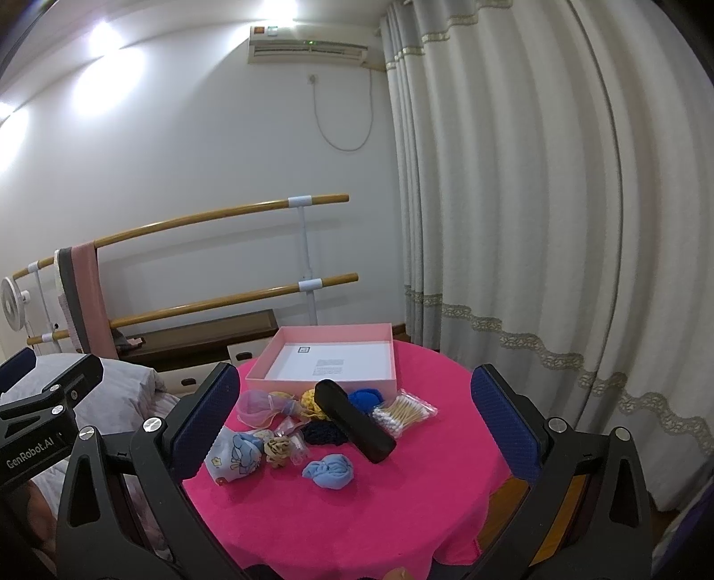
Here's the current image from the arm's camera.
From this vantage point, how far off is point (443, 282)? No need to be exact.
156 cm
Could you estimate how far the cartoon-print cloth @ (234, 457) is from the camera? No need to be exact.
29 cm
Q: distance between the dark scrunchie @ (324, 433) and the cartoon-print cloth @ (234, 457)? No need to be exact.
14 cm
